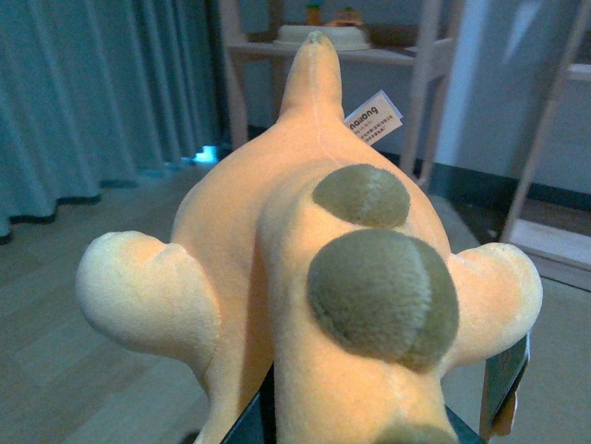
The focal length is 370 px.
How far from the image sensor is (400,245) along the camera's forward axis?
63 millimetres

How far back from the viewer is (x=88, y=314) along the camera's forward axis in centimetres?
13.0

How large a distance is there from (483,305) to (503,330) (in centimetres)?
1.2

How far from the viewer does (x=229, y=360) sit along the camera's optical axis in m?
0.13

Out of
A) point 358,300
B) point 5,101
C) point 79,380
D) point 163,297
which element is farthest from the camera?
point 5,101

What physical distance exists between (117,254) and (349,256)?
0.329ft

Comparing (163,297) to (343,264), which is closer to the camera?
(343,264)

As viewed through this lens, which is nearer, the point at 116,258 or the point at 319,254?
the point at 319,254

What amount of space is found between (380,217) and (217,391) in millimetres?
92

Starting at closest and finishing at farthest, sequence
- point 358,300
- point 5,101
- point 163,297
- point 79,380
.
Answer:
point 358,300
point 163,297
point 79,380
point 5,101

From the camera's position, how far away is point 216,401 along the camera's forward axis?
12.8 cm

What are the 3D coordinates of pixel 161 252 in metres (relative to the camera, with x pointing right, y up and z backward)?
(-0.050, -0.010, -0.137)

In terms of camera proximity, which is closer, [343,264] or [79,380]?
[343,264]

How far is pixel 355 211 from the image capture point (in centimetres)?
7.3

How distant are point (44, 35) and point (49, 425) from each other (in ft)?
3.45

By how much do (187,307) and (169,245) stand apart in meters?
0.03

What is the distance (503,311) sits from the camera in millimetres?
137

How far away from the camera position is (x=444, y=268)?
2.43 inches

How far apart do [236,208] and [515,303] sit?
110mm

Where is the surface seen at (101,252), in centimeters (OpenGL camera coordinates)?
(-7.1, -0.9, -13.3)

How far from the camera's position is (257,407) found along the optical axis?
74 millimetres

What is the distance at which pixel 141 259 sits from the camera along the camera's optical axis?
0.13 m

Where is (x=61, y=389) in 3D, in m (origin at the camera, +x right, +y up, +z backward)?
(-0.446, -0.312, -0.692)
